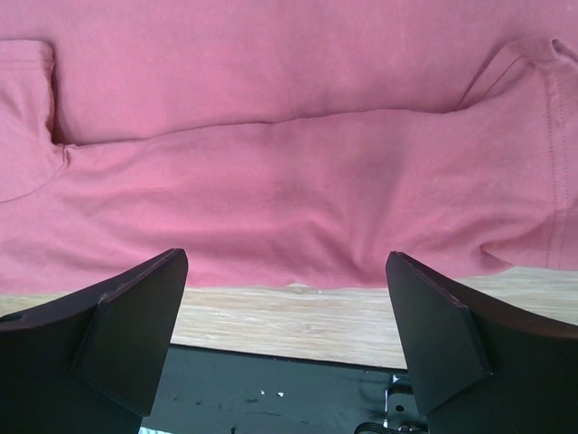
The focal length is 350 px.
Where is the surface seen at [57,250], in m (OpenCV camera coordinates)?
(-0.227, 0.032, 0.341)

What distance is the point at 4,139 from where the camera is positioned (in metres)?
0.318

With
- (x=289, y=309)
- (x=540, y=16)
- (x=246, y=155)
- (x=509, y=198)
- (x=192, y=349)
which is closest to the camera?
(x=540, y=16)

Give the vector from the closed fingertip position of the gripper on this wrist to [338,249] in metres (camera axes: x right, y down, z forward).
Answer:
(0.038, 0.006, 0.110)

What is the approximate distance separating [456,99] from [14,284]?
0.450 m

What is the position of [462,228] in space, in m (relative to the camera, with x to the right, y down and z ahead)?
(0.113, 0.008, 0.231)

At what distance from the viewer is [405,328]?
0.415 ft

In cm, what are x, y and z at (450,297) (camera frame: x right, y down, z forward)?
(4.2, 2.1, 9.3)

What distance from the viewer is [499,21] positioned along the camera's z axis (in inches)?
7.63

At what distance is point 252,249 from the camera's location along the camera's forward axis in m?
0.280

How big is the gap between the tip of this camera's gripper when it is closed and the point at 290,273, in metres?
0.130

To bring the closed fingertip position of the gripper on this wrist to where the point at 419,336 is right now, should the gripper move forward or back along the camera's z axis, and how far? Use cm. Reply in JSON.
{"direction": "back", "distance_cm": 3.7}

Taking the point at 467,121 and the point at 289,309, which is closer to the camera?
the point at 467,121

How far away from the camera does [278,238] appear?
0.271 metres

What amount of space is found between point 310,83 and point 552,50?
13.6 cm

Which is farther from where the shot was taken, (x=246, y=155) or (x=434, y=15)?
(x=246, y=155)

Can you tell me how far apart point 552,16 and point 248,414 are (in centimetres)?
37.0

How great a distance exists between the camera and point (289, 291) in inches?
11.13

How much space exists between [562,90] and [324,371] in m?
0.254

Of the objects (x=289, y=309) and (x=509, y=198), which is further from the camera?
(x=289, y=309)

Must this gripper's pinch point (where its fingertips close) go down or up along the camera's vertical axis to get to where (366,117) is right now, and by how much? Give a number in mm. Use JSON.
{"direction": "up", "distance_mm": 82}

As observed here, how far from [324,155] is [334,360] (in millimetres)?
167

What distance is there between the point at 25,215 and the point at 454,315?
0.390 m

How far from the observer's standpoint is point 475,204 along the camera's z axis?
224mm

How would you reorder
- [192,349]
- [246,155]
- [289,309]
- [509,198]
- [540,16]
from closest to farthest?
[540,16] < [509,198] < [246,155] < [289,309] < [192,349]

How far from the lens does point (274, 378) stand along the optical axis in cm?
31.0

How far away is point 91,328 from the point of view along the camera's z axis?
3.17 inches
